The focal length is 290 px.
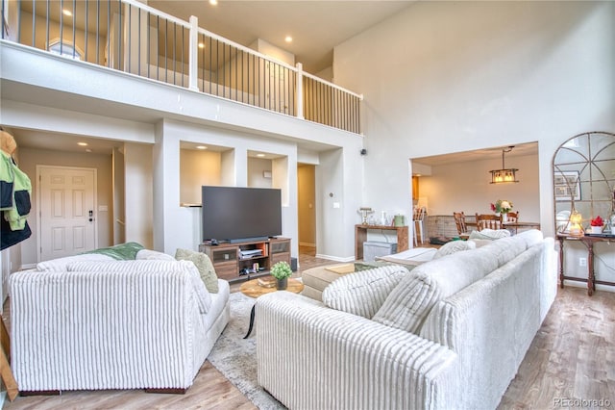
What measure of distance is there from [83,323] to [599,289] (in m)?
5.59

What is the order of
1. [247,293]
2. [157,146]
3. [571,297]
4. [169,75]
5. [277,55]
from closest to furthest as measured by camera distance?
[247,293]
[571,297]
[157,146]
[169,75]
[277,55]

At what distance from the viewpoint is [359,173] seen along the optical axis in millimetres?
6465

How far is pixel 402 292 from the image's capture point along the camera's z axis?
128 cm

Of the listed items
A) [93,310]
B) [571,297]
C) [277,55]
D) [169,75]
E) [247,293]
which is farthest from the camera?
[277,55]

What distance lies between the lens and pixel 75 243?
5.79 meters

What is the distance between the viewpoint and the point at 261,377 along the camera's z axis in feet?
5.73

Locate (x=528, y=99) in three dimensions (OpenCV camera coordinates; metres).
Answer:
(3.34, -1.59, 4.32)

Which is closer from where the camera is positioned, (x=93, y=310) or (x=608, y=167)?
(x=93, y=310)

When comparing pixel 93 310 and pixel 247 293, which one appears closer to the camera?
pixel 93 310

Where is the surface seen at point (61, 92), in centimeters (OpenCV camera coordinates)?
(-265, -121, 308)

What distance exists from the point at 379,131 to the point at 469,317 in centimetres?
554

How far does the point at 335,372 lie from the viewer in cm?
127

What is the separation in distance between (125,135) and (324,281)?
3.76 m

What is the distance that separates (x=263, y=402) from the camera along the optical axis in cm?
169

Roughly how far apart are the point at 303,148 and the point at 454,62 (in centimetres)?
322

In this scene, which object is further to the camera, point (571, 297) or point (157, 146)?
point (157, 146)

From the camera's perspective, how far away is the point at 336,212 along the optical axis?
20.6ft

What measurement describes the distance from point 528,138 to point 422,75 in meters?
2.20

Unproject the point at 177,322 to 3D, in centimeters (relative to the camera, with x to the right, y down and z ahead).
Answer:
(-79, 71, 173)

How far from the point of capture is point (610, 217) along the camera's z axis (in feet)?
12.0

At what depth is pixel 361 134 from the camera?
21.3 feet

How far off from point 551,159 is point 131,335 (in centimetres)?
539
